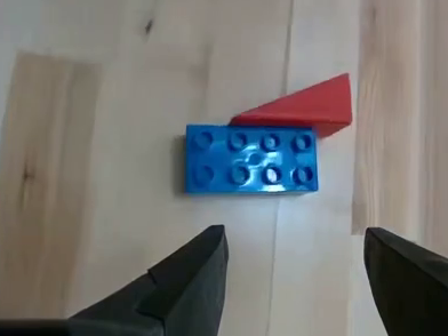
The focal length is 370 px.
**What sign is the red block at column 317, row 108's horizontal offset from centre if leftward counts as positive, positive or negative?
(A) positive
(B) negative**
(B)

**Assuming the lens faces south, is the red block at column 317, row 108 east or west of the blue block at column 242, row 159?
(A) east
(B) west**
(B)

